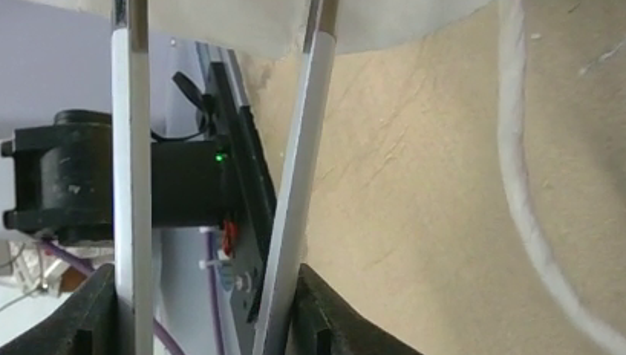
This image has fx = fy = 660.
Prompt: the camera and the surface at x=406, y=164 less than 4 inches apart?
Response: Nope.

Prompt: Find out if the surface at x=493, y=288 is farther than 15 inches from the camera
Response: Nope.

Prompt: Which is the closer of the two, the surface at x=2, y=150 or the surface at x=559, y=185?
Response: surface at x=559, y=185

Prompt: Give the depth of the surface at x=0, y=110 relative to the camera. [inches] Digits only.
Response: 29.2

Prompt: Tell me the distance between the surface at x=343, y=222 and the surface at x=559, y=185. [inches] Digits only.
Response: 5.7

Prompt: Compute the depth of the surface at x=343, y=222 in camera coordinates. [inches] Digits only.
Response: 12.2

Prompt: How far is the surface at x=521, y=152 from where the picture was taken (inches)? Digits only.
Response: 7.4

